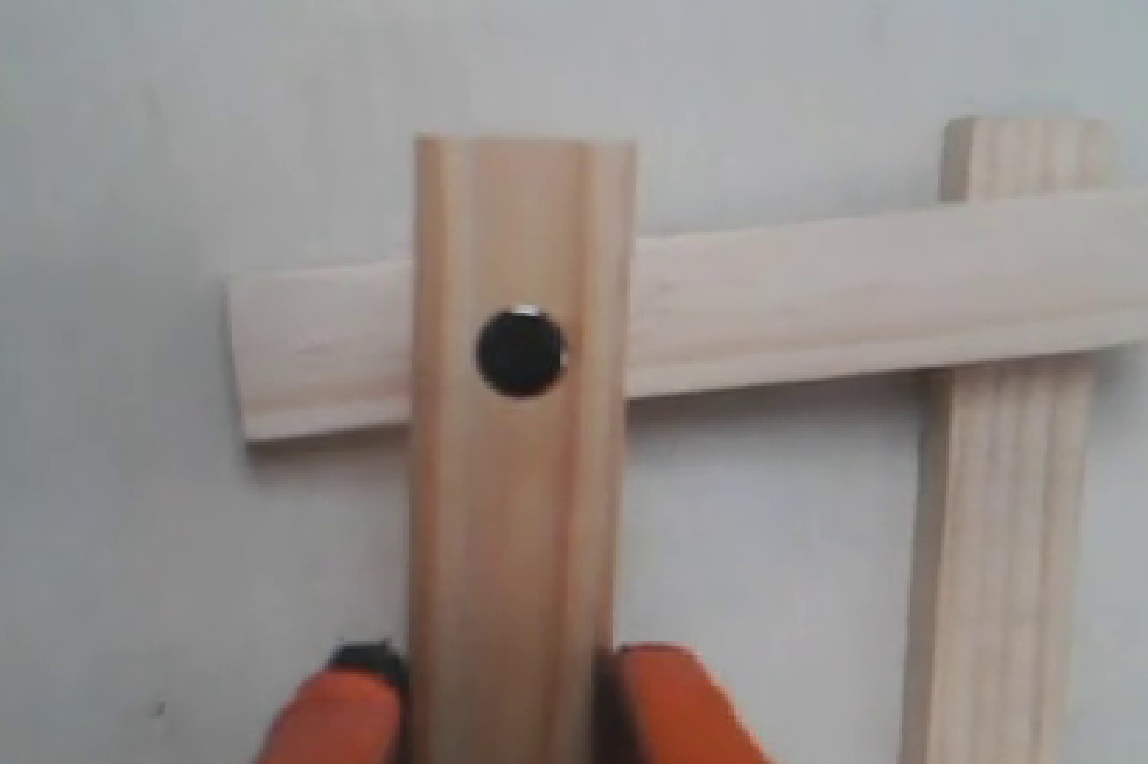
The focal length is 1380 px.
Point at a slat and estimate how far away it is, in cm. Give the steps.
Position in the image: (519, 216)
Edges: (412, 624), (608, 629)
Apparent span = √((608 − 412)² + (629 − 624)²) = 196 px
Physical span ≈ 1.6 cm
Depth = focal length × physical span / apparent span = 1380 × 1.6 / 196 = 11.3 cm
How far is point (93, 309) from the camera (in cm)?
13.8
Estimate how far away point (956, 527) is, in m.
0.162
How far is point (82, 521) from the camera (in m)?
0.141
